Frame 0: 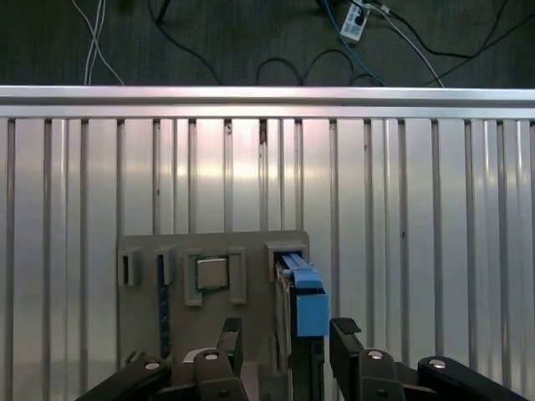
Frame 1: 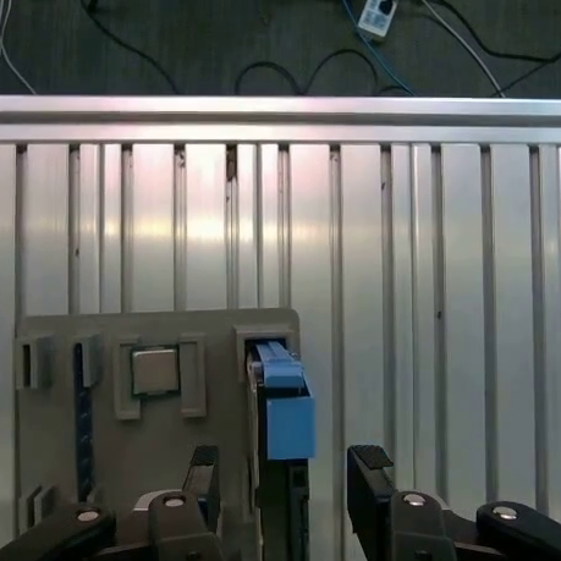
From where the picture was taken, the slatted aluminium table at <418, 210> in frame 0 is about three hundred seventy-nine millimetres away.
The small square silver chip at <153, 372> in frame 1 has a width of thirty-two millimetres.
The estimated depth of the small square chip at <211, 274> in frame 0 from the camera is three hundred fifty millimetres.
